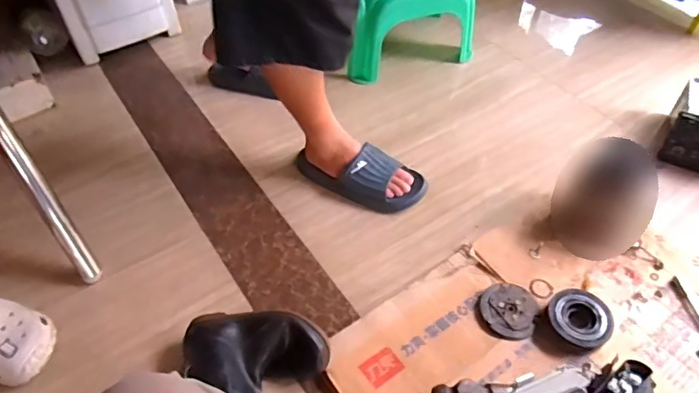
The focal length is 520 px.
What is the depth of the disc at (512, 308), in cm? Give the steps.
Edges: (477, 310), (539, 310)
Real size ≈ 10.7 cm
Size in the image = 539 - 477 = 62 px
Distance = focal length × real size / size in the image = 520 × 10.7 / 62 = 89.7 cm
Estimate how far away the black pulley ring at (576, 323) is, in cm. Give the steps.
Edges: (549, 319), (613, 319)
Real size ≈ 10.7 cm
Size in the image = 613 - 549 = 64 px
Distance = focal length × real size / size in the image = 520 × 10.7 / 64 = 86.9 cm
